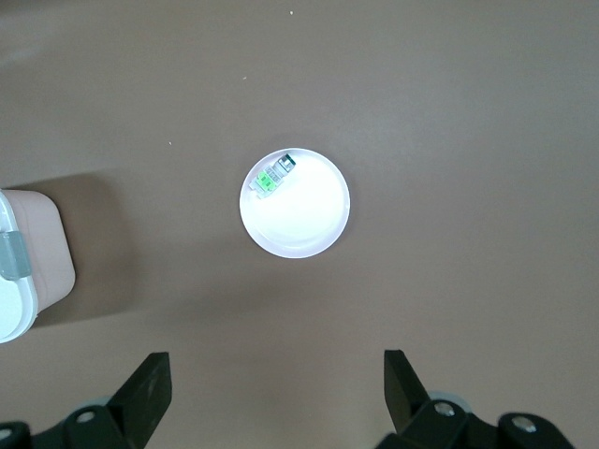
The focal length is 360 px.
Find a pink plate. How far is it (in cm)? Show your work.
Position in the image: (313, 221)
Endpoints: (255, 164), (334, 243)
Size in the image = sqrt((334 - 255)^2 + (243 - 164)^2) = 112 px
Actual size ≈ 18.7 cm
Depth = focal length * actual size / size in the image = 360 * 18.7 / 112 = 60.1 cm
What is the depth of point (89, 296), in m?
0.657
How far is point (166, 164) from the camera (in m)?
0.623
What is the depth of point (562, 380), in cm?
64.4
